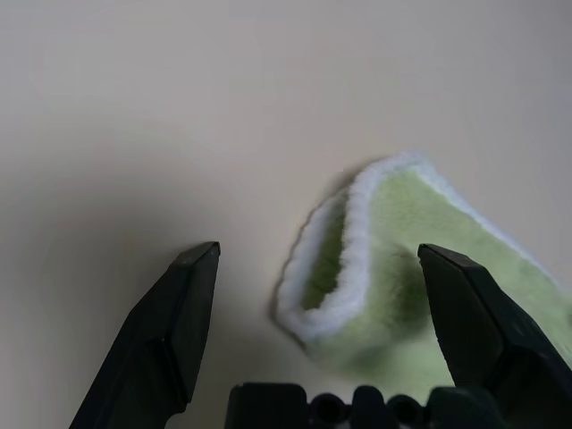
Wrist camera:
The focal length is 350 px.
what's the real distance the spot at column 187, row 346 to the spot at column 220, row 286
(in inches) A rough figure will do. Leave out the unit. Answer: 2
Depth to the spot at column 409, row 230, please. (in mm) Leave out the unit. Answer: 164
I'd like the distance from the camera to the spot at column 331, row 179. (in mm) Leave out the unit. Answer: 170
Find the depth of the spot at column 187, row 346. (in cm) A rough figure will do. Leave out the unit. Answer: 8
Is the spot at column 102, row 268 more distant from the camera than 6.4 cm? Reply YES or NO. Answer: YES.
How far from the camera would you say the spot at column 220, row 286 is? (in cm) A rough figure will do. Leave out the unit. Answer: 13
